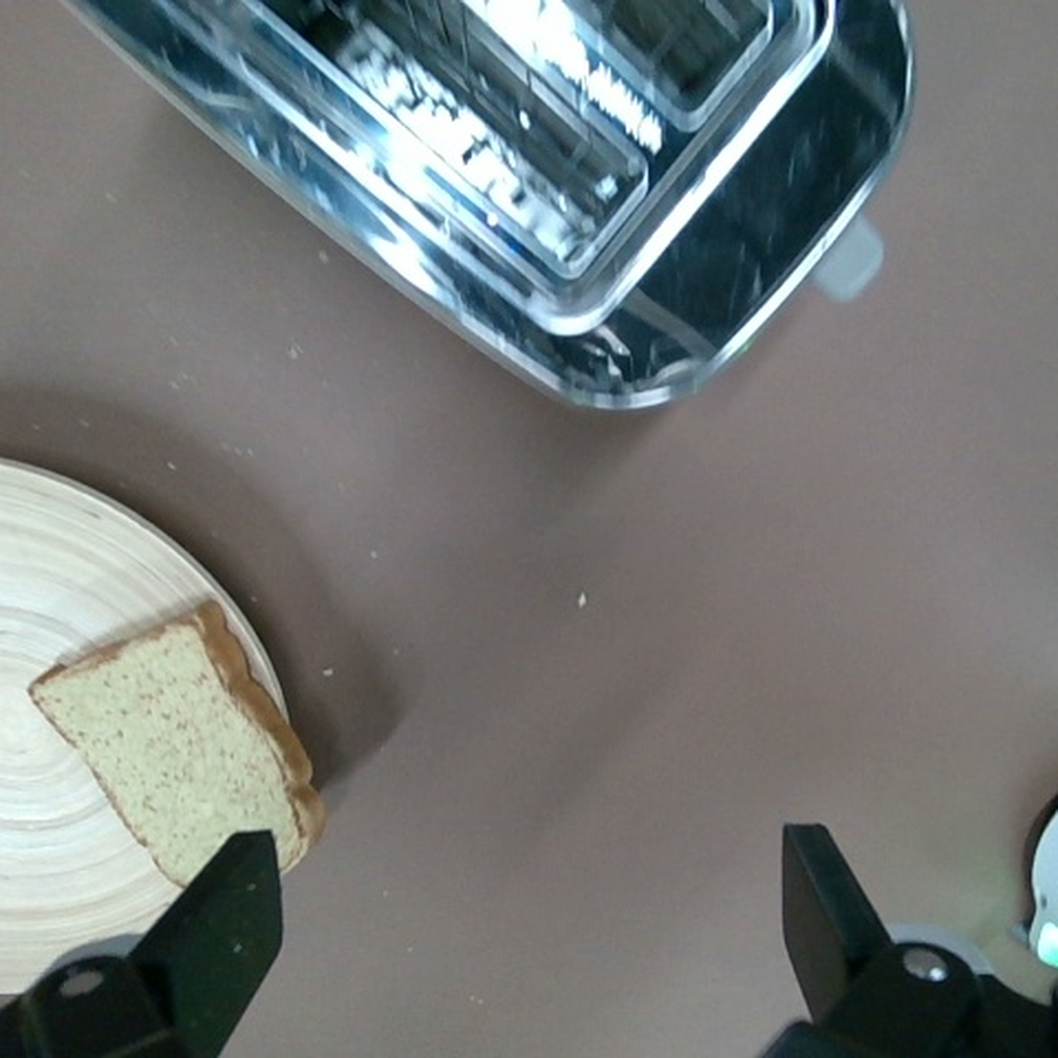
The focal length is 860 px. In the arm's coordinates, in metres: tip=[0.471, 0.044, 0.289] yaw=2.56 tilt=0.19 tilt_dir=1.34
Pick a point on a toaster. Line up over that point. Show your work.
Toaster: pixel (541, 155)
Going straight down, the gripper lands at: (522, 484)
Gap right in the picture ≈ 0.010 m
Gap up in the picture ≈ 0.144 m
Picture right, in the arm's axes = (cos(yaw), sin(yaw)) = (cos(2.56), sin(2.56)) = (-0.836, 0.549)
Picture up, in the arm's axes = (-sin(yaw), cos(yaw)) = (-0.549, -0.836)
Move = gap right * picture right + gap up * picture up = 0.010 * (-0.836, 0.549) + 0.144 * (-0.549, -0.836) = (-0.087, -0.115) m
Target = tip + move = (0.471, 0.044) + (-0.087, -0.115) = (0.384, -0.071) m
Length of the move = sqrt((-0.087)^2 + (-0.115)^2) = 0.144 m
Lined up before moving (within 0.02 m)? 0.144 >= 0.02, so no
